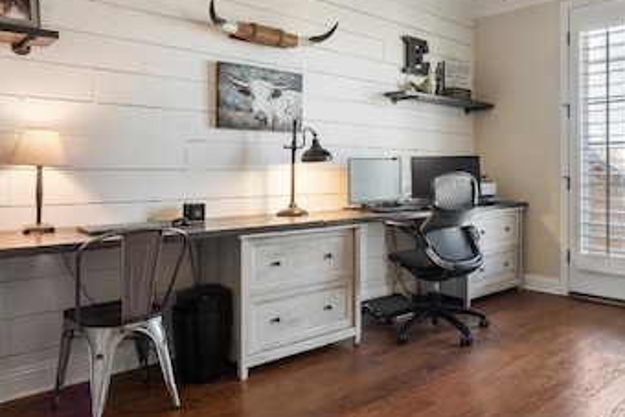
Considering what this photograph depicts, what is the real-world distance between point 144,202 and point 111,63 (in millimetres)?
746

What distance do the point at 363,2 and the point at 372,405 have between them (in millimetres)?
2925

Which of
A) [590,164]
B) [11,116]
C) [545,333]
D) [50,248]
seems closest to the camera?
[50,248]

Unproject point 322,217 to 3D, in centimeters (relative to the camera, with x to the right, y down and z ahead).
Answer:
(8, 5, 345)

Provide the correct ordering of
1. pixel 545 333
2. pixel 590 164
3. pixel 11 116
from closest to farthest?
pixel 11 116
pixel 545 333
pixel 590 164

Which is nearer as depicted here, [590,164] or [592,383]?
[592,383]

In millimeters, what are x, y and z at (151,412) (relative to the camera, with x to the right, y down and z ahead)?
(-687, 898, 2642)

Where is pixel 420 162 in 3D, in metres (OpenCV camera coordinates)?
(0.87, -0.37, 4.36)

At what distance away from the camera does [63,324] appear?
2854 millimetres

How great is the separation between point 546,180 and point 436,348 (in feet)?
6.57

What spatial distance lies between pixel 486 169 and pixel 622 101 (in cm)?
137

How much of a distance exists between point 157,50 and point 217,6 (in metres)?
0.50

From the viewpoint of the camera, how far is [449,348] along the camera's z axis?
329cm

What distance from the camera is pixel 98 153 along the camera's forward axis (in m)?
3.04

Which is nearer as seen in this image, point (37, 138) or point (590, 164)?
point (37, 138)

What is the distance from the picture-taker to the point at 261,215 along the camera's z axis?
3.56 metres

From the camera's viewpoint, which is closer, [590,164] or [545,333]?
[545,333]

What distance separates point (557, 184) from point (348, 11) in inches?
86.3

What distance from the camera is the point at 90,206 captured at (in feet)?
9.93

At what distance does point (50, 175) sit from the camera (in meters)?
2.92

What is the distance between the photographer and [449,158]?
14.3 ft

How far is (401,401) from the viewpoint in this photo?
8.51 ft

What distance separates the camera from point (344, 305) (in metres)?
3.39
